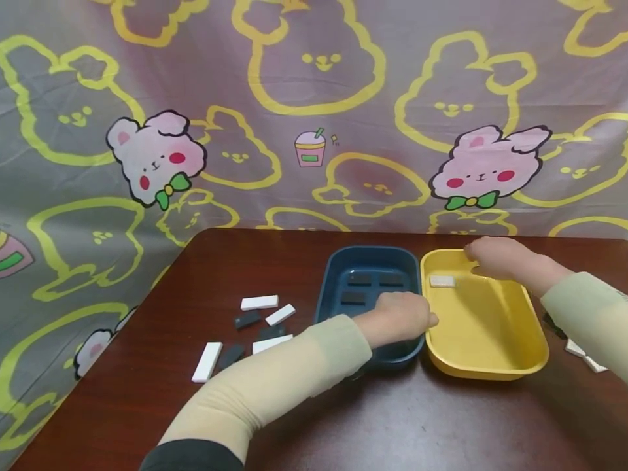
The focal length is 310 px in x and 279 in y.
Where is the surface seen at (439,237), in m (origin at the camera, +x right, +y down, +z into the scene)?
(0.295, 0.006, 0.698)

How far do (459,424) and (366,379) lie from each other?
0.450 ft

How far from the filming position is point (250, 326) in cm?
56.1

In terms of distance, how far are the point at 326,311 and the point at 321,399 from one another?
0.15 m

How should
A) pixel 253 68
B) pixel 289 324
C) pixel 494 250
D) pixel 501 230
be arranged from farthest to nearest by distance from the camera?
pixel 501 230
pixel 289 324
pixel 253 68
pixel 494 250

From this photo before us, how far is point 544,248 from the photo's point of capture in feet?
2.12

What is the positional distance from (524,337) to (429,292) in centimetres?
16.7

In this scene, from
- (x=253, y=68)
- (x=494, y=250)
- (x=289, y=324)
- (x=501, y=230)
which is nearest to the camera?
(x=494, y=250)

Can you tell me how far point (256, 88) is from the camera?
48.2cm

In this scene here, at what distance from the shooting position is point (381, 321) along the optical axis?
0.36m

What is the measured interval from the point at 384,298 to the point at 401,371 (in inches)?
5.26

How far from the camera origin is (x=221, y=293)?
2.143 feet

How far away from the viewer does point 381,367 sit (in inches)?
18.16

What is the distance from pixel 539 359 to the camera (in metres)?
0.41

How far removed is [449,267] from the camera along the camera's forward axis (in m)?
0.56

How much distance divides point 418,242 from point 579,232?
1.099 feet

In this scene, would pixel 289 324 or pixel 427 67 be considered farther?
pixel 289 324

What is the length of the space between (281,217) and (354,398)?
448 mm

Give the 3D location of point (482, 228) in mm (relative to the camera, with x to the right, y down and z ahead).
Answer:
(368, -17, 635)

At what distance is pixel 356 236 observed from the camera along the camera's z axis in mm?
740

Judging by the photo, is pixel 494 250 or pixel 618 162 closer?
pixel 494 250

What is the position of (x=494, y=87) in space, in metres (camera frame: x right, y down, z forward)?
(0.259, -0.238, 0.415)

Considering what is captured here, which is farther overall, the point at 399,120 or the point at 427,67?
the point at 399,120
